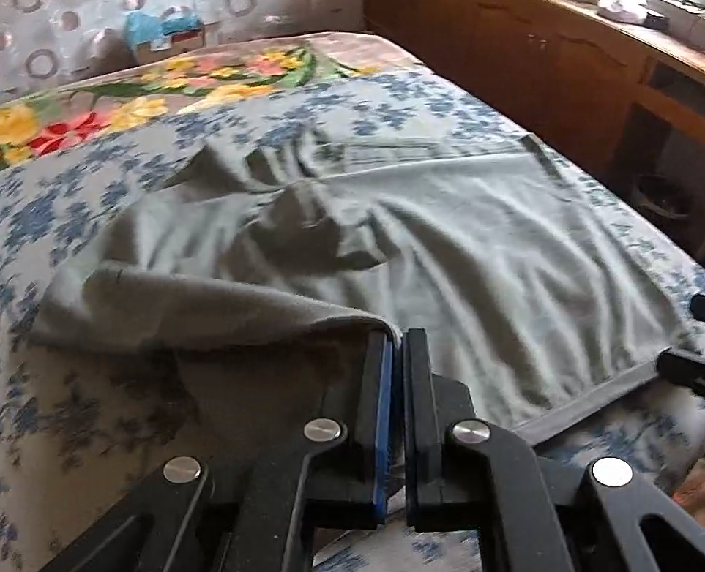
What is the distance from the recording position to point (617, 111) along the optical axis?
1.078 metres

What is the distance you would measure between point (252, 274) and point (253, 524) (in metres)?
0.199

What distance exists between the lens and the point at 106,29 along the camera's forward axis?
1419mm

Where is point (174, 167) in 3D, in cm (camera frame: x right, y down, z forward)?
(-14.3, -9.0, 33.2)

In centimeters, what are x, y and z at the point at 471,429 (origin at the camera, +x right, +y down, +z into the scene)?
(2.1, 2.6, 7.8)

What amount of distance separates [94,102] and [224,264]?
37.92 inches

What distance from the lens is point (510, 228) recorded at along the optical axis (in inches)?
11.60

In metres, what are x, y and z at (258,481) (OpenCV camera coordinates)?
(-0.016, 0.032, 0.069)

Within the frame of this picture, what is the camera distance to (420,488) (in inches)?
2.78

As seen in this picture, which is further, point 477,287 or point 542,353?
point 477,287

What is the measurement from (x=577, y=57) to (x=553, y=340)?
1.262 m

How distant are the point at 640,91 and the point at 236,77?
109.6 cm

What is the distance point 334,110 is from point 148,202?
200 millimetres

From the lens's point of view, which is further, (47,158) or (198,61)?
(198,61)

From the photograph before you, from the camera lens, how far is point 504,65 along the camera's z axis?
4.466ft

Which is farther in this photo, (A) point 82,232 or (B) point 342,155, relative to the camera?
(B) point 342,155

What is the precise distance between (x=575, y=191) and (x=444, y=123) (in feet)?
0.457

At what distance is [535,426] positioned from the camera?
19.1cm

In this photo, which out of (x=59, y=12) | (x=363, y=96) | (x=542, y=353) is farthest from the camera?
(x=59, y=12)

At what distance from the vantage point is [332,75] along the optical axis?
1066 mm

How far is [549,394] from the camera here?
0.205m

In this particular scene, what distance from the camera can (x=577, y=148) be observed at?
126.4 cm

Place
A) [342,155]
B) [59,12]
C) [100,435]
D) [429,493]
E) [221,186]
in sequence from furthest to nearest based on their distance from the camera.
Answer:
[59,12] > [342,155] > [221,186] > [100,435] > [429,493]
